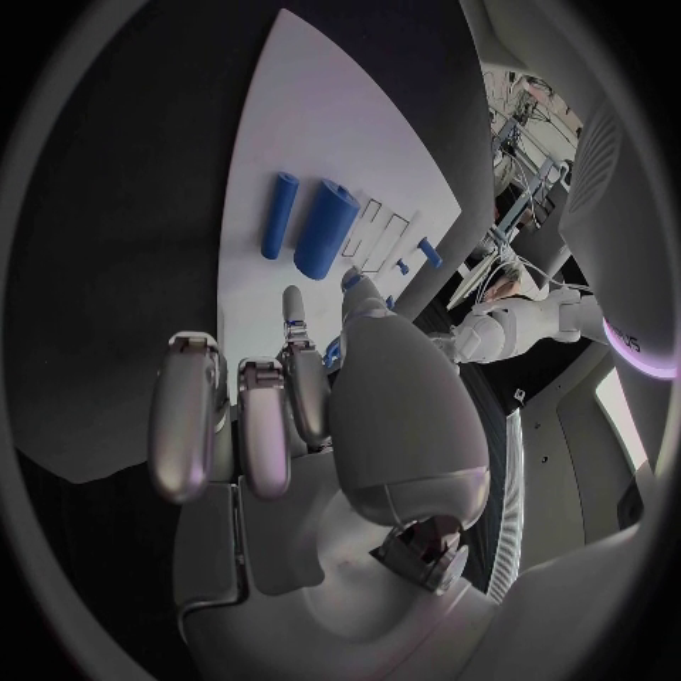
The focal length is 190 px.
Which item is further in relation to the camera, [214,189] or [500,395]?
[500,395]

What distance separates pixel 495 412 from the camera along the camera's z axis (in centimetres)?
203.2

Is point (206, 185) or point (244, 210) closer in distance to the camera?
point (206, 185)

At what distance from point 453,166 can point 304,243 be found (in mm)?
227

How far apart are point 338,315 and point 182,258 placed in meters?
0.23

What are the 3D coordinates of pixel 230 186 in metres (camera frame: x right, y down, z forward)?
(-0.062, -0.073, 0.090)

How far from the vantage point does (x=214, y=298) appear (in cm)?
14.5

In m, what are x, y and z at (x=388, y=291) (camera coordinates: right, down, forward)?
(0.098, -0.072, 0.347)

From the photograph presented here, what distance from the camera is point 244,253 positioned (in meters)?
0.13

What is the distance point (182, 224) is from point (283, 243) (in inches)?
3.08

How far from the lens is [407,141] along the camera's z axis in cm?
13.0

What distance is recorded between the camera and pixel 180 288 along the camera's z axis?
118mm

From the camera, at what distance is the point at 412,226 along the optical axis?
23.0cm

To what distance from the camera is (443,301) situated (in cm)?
243.4

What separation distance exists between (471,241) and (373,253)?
51.5 cm

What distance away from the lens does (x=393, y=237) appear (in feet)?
0.65

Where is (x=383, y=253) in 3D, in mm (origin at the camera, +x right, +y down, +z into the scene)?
(56, -81, 211)

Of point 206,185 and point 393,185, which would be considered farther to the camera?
point 393,185

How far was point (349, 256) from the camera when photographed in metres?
0.19

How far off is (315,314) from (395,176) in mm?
166

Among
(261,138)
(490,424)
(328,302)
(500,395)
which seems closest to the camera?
(261,138)

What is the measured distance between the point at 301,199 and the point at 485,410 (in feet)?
8.76

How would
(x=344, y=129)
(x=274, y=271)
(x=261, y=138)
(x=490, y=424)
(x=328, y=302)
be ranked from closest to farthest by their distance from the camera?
(x=261, y=138)
(x=344, y=129)
(x=274, y=271)
(x=328, y=302)
(x=490, y=424)
